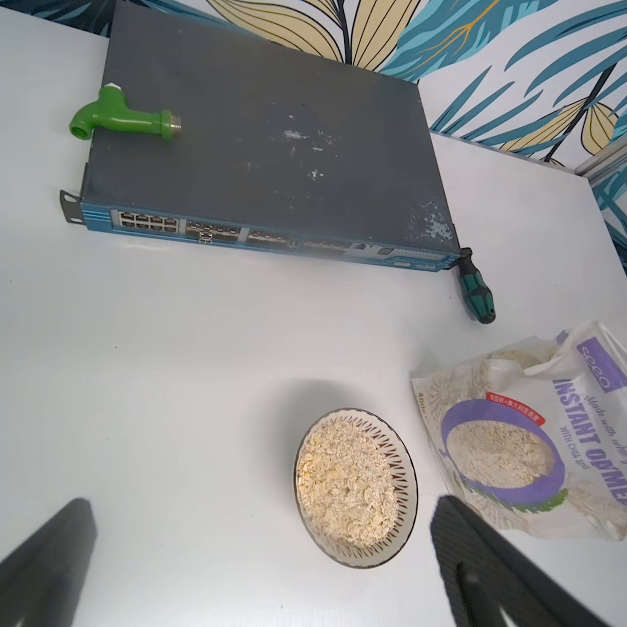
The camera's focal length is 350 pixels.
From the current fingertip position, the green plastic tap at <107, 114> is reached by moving 0.15 m to the left, 0.10 m up and 0.33 m forward.
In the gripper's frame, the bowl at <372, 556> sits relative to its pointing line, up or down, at 0.21 m down.
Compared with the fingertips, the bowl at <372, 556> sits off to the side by 0.09 m to the right.
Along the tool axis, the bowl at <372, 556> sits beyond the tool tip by 0.11 m.
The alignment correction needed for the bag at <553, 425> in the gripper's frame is 0.23 m to the right and 0.11 m down.
